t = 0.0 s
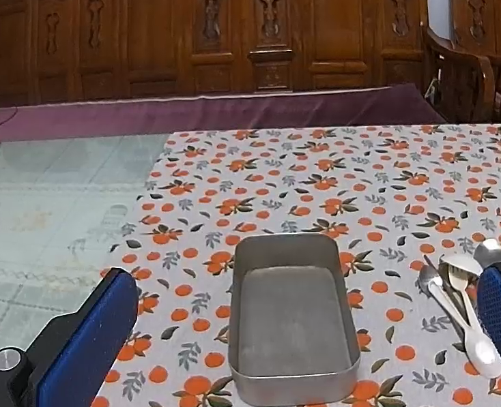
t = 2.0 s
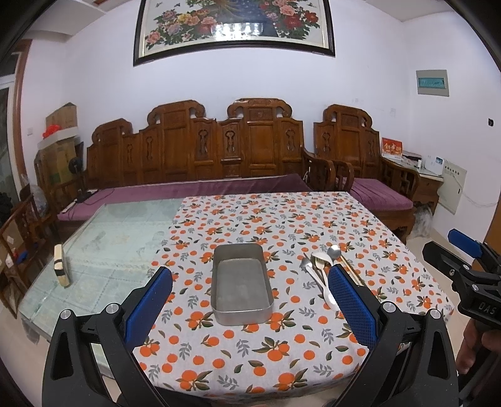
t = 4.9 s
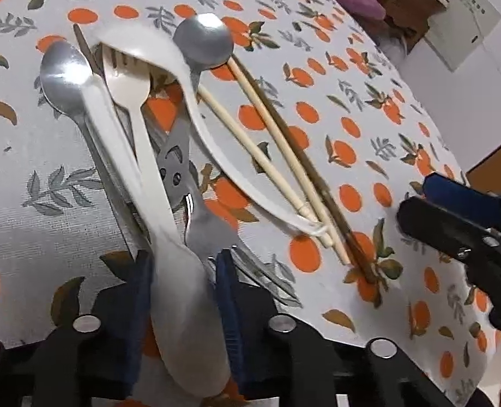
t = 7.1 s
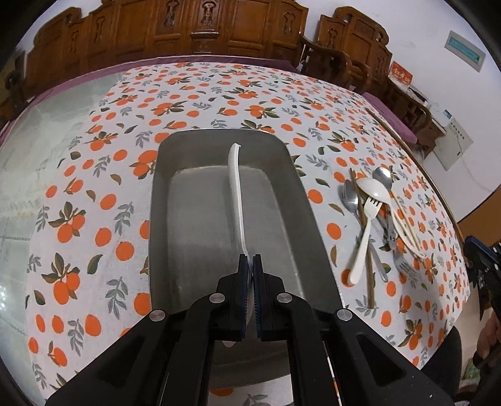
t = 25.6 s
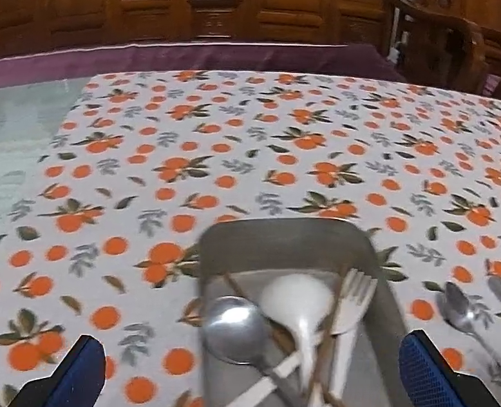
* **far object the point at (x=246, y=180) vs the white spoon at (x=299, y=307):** the point at (x=246, y=180)
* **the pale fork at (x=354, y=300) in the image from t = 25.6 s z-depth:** 0.268 m
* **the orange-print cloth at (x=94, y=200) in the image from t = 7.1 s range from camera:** 0.168 m
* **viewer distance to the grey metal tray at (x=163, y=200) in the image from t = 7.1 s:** 0.165 m
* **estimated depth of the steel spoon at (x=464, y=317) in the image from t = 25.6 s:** 0.274 m
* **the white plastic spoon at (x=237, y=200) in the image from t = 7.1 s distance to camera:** 0.144 m
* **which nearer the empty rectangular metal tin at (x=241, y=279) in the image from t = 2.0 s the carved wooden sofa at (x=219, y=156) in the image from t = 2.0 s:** the empty rectangular metal tin
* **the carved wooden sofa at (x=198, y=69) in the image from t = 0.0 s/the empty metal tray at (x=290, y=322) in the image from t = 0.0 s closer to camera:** the empty metal tray
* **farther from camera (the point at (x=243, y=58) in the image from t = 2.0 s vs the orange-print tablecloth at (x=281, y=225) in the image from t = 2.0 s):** the point at (x=243, y=58) in the image from t = 2.0 s
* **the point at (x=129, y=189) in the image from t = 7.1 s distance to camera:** 0.184 m
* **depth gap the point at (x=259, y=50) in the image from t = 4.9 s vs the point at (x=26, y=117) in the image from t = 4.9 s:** 0.121 m
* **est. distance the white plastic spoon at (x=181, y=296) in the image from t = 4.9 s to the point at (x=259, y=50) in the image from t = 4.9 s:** 0.213 m
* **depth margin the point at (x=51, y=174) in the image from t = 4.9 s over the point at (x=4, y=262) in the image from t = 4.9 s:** 0.026 m
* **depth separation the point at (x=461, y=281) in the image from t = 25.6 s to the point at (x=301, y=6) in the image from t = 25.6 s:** 0.867 m
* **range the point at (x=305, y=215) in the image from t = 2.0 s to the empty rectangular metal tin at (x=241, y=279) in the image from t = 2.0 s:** 0.404 m
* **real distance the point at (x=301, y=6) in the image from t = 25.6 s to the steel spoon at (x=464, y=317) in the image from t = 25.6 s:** 1.171 m
